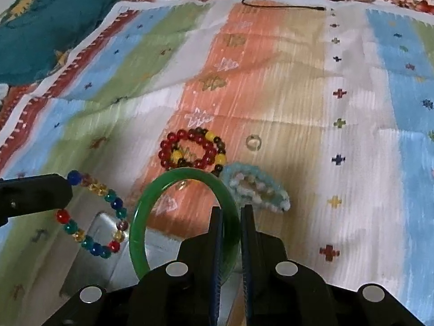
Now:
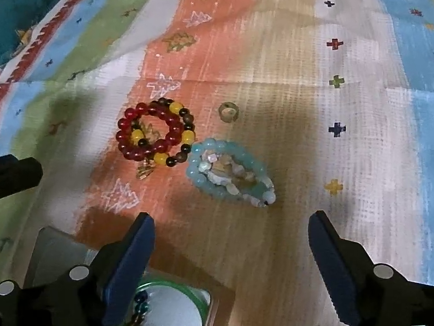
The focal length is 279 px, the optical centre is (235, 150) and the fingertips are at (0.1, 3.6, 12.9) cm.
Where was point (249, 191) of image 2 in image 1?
[269, 201]
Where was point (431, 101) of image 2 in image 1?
[415, 139]
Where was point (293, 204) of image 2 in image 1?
[303, 213]
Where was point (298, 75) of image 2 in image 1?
[309, 117]
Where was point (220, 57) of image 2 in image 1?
[246, 98]
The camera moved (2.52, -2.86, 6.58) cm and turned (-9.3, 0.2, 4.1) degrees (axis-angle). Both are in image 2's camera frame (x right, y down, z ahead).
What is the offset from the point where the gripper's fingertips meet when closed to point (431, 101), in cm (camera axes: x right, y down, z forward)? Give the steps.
Match in image 1: (415, 139)
Lens distortion: too large to triangulate
Estimated depth: about 23.3 cm
Right of the camera: about 20.4 cm
Down from the camera: about -5.1 cm
Offset = (right, down, depth) - fingertips = (20.4, -5.1, 23.3) - (0.1, 3.6, 12.9) = (20.3, -8.7, 10.4) cm
Between the fingers? no
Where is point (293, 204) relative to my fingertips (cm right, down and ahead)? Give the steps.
Match in image 1: (303, 213)
Lens distortion: small
With the camera's turn undone = (303, 213) rotated by (9.3, -0.2, -4.1) degrees = (303, 162)
Shift in y = 162 - 204 = -42 px
Pixels from centre = 162 - 150 = 12 px
Depth = (focal length * move down - pixels from centre * move ahead) / shift = (279 * (-2.86) - 12 * 6.58) / (-42) = (-797.94 - 78.96) / (-42) = -876.9 / (-42) = 20.9 cm
Right of the camera: about 4.4 cm
Down from the camera: about 4.2 cm
Offset = (right, down, depth) - fingertips = (4.4, 4.2, 20.9) - (0.1, 3.6, 12.9) = (4.3, 0.6, 8.0) cm
Between the fingers? no
